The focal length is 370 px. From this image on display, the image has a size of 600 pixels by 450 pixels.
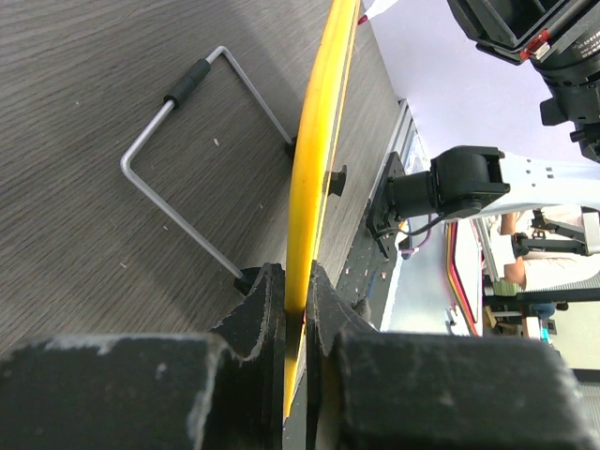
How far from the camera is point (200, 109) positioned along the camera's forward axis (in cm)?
26.1

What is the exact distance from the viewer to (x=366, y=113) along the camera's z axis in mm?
553

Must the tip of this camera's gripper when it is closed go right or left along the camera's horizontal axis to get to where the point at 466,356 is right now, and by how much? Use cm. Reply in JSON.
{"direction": "right", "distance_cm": 1.8}

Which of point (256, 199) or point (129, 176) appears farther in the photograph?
point (256, 199)

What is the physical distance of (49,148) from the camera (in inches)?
6.78

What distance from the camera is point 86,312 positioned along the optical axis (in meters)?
0.174

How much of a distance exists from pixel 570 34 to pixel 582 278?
1509mm

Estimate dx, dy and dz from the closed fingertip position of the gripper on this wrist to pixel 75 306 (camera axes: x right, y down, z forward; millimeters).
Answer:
(-102, 19, 21)

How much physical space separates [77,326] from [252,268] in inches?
4.83

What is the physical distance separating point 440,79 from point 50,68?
675 millimetres

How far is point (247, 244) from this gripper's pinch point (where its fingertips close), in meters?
0.134

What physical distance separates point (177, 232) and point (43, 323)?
0.283 feet

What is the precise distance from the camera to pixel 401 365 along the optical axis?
0.032 m

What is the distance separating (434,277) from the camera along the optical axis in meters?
0.712

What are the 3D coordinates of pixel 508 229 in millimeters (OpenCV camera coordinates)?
(820, 9, 1443)

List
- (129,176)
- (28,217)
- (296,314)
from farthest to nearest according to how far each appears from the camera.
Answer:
(129,176)
(28,217)
(296,314)

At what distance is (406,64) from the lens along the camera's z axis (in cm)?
69.7

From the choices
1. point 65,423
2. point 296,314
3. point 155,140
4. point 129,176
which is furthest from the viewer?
point 155,140

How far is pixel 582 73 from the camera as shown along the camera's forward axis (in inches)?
10.71

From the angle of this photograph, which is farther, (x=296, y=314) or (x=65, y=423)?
(x=296, y=314)

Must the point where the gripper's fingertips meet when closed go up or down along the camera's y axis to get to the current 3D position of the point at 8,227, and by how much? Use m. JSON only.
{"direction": "up", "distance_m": 0.018}

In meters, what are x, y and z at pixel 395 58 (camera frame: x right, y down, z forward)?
(0.179, -0.320, 0.695)

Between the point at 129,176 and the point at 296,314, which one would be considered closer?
the point at 296,314

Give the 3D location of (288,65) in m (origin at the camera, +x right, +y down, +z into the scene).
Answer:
(-0.013, -0.167, 0.379)

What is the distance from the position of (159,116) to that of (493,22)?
218mm

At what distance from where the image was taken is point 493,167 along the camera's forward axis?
46.2cm

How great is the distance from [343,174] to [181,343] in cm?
34.8
